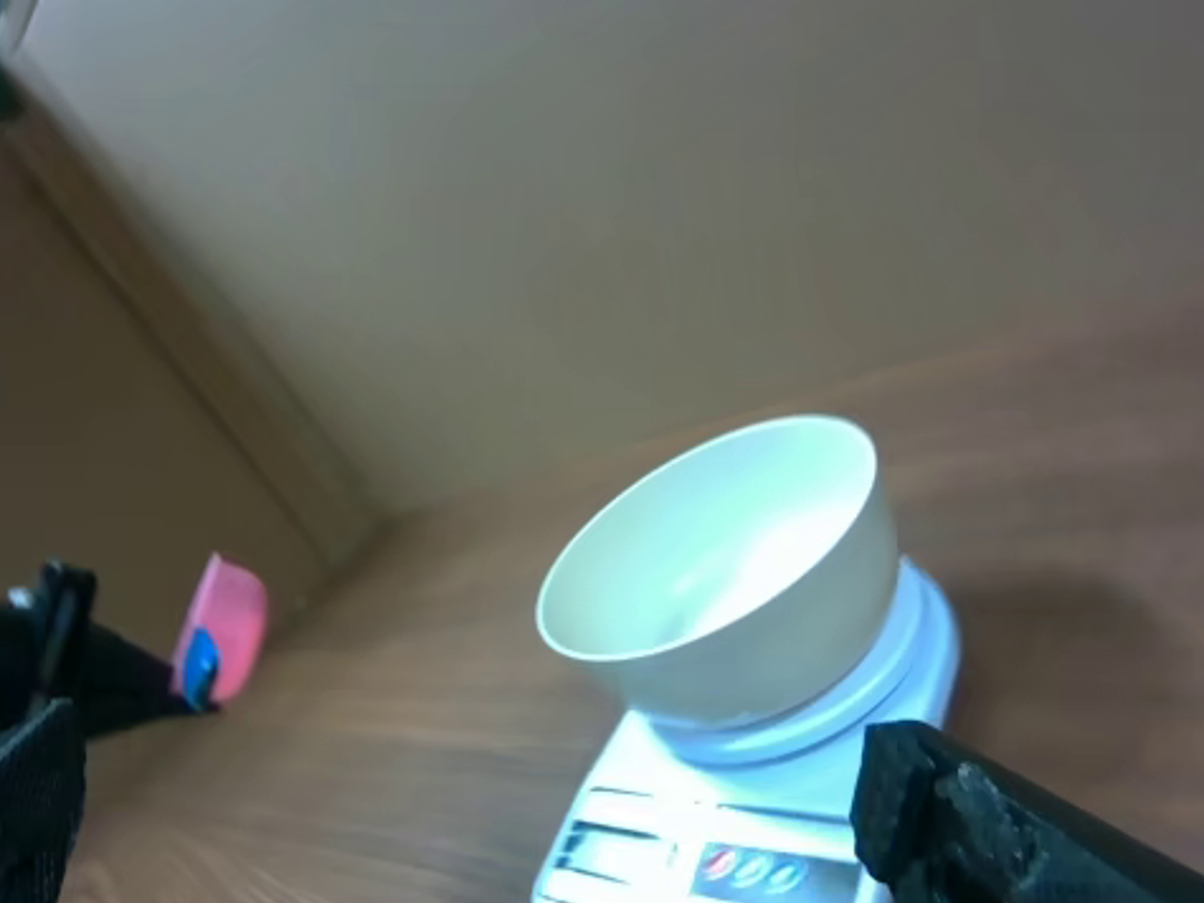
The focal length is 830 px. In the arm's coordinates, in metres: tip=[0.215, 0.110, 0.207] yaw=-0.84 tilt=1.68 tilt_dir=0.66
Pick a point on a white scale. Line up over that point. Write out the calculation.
White scale: at (708, 828)
Spot straight below the gripper: below the image
Offset right in the image: about -0.025 m
Offset up in the image: about 0.193 m
Image right, in the arm's axes = (cos(yaw), sin(yaw)) = (cos(-0.84), sin(-0.84)) = (0.667, -0.745)
Image up, in the arm's axes = (-sin(yaw), cos(yaw)) = (0.745, 0.667)
Move = offset right * image right + offset up * image up = -0.025 * (0.667, -0.745) + 0.193 * (0.745, 0.667) = (0.127, 0.147) m
New position = tip + move = (0.215, 0.110) + (0.127, 0.147) = (0.342, 0.257) m
Length of the move = sqrt(0.127^2 + 0.147^2) = 0.194 m
Lined up to begin with (within 0.02 m)? 0.194 >= 0.02, so no
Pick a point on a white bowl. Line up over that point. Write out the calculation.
White bowl: at (721, 582)
Spot straight below the gripper: below the image
Offset right in the image: about 0.030 m
Offset up in the image: about 0.317 m
Image right, in the arm's axes = (cos(yaw), sin(yaw)) = (cos(-0.84), sin(-0.84)) = (0.667, -0.745)
Image up, in the arm's axes = (-sin(yaw), cos(yaw)) = (0.745, 0.667)
Move = offset right * image right + offset up * image up = 0.030 * (0.667, -0.745) + 0.317 * (0.745, 0.667) = (0.256, 0.189) m
New position = tip + move = (0.215, 0.110) + (0.256, 0.189) = (0.471, 0.299) m
Length of the move = sqrt(0.256^2 + 0.189^2) = 0.318 m
Lined up to begin with (within 0.02 m)? 0.318 >= 0.02, so no
